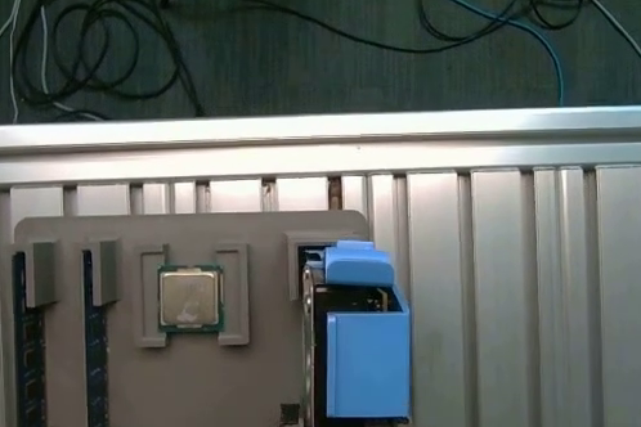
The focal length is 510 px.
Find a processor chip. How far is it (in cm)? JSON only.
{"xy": [189, 296], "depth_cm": 28.6}
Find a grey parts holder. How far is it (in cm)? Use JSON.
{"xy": [255, 350], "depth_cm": 29.8}
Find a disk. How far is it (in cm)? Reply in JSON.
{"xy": [367, 356], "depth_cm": 11.7}
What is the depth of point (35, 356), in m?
0.284
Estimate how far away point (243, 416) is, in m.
0.299
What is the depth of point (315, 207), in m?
0.306
